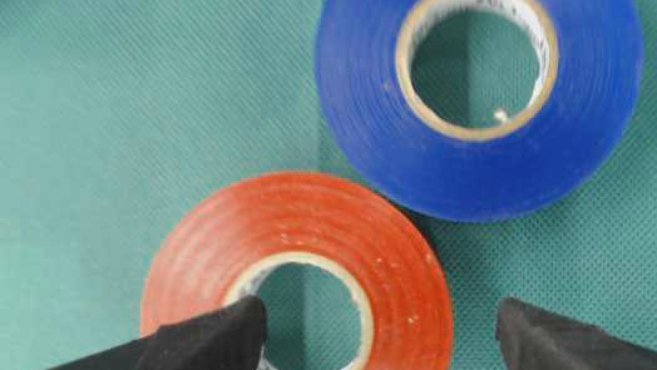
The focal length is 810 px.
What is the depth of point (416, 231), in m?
0.190
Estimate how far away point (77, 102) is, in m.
0.212
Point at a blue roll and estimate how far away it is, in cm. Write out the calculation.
Pixel: (446, 171)
Edges: (321, 99), (636, 99)
Size in the image = 636 − 321 = 315 px
Real size ≈ 7.2 cm
Depth = focal length × real size ÷ size in the image = 810 × 7.2 ÷ 315 = 18.5 cm
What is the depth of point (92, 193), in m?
0.213
